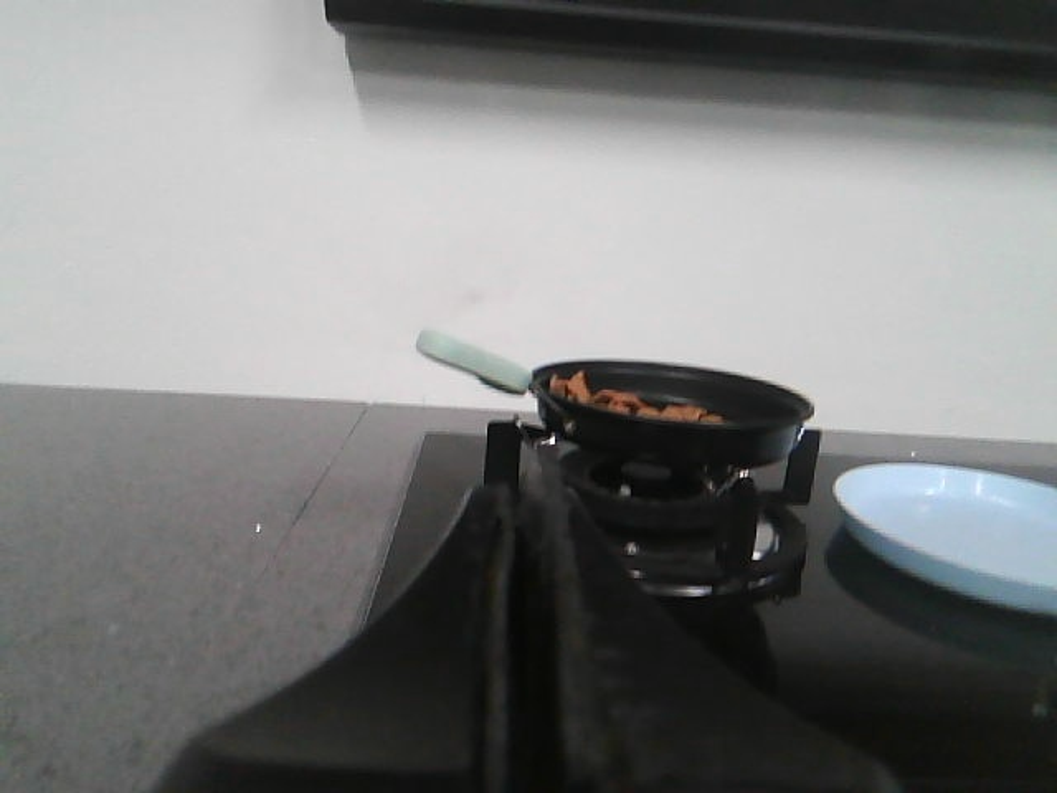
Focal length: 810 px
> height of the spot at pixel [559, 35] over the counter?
The spot at pixel [559, 35] is 32.0 centimetres above the counter.
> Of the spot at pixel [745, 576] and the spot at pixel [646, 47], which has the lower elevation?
The one that's lower is the spot at pixel [745, 576].
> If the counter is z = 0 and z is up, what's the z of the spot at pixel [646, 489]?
Measured up from the counter, the spot at pixel [646, 489] is at 3.7 centimetres.
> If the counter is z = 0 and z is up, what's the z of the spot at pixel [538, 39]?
The spot at pixel [538, 39] is 31.6 centimetres above the counter.
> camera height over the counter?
The lens's height over the counter is 19.7 centimetres.
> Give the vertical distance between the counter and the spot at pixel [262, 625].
The spot at pixel [262, 625] is 0.0 centimetres above the counter.
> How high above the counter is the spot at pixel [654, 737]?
Measured up from the counter, the spot at pixel [654, 737] is at 15.9 centimetres.
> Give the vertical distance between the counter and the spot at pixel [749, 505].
Measured up from the counter, the spot at pixel [749, 505] is at 5.7 centimetres.
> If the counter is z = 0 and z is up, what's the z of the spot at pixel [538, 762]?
Relative to the counter, the height of the spot at pixel [538, 762] is 14.0 centimetres.
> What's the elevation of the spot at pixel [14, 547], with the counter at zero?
Measured up from the counter, the spot at pixel [14, 547] is at 0.0 centimetres.
